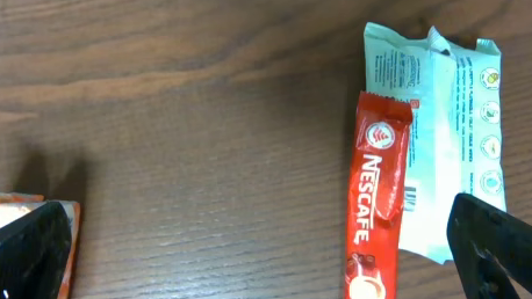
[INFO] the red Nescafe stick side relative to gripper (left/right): right
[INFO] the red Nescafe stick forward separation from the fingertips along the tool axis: 3 inches
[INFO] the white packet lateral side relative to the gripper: right
